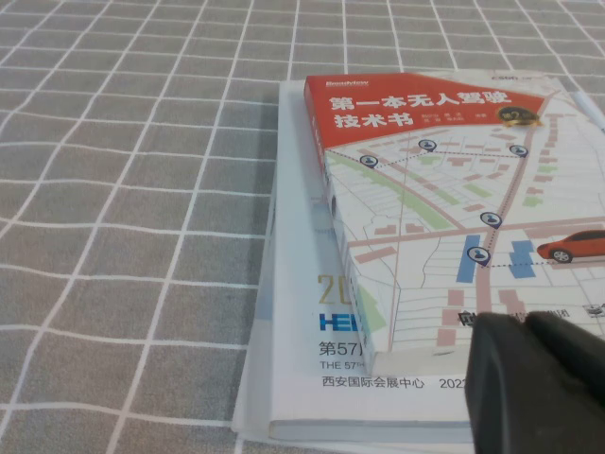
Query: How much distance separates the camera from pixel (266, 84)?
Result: Roughly 18.1 in from the viewpoint.
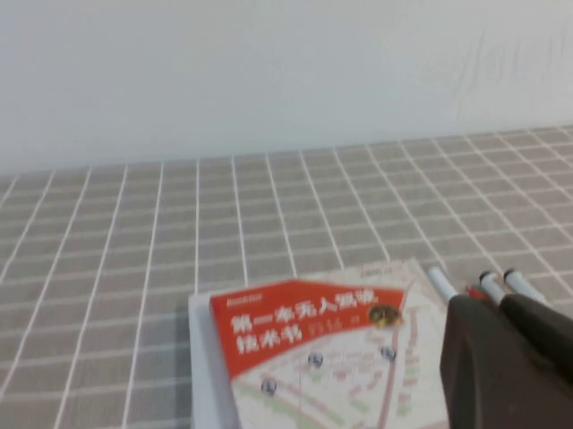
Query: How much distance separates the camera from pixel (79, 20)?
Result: Roughly 25.0 in from the viewpoint.
